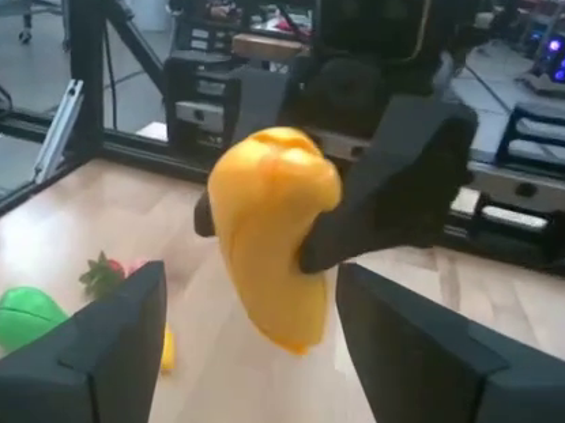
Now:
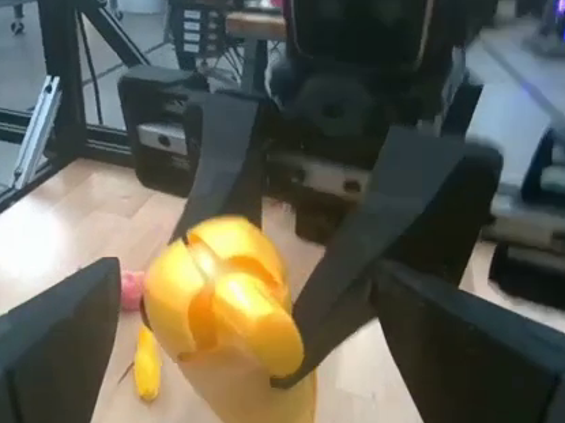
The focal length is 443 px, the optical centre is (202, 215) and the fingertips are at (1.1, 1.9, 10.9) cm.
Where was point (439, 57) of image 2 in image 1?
[432, 52]
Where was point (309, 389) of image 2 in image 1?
[321, 291]
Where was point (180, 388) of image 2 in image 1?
[190, 354]
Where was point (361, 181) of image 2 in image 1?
[364, 147]
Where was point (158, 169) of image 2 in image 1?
[189, 145]
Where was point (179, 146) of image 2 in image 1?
[211, 119]
